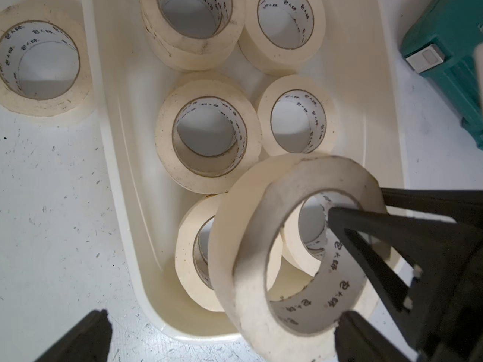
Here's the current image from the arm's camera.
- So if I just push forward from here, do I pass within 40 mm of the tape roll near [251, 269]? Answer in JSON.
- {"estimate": true}
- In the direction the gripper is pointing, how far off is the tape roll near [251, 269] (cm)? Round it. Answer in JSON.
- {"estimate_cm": 4}
